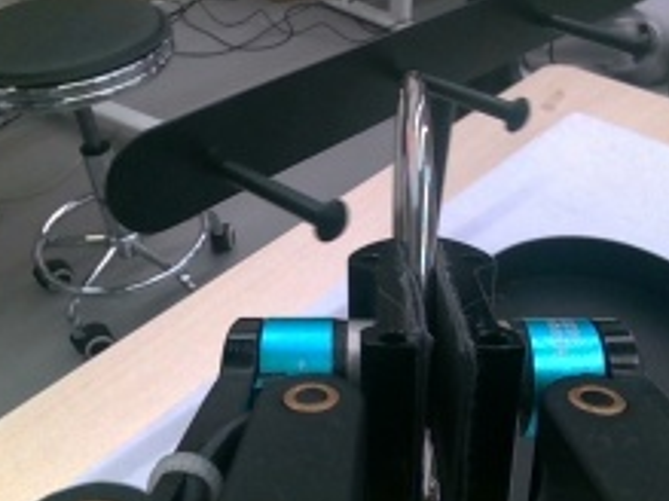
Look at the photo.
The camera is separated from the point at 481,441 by 8.1 cm.
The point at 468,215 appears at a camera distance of 44.0 cm.
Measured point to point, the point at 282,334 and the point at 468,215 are 36.3 cm apart.
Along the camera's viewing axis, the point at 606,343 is 8.5 cm out.
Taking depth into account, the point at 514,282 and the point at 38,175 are 147.7 cm apart.
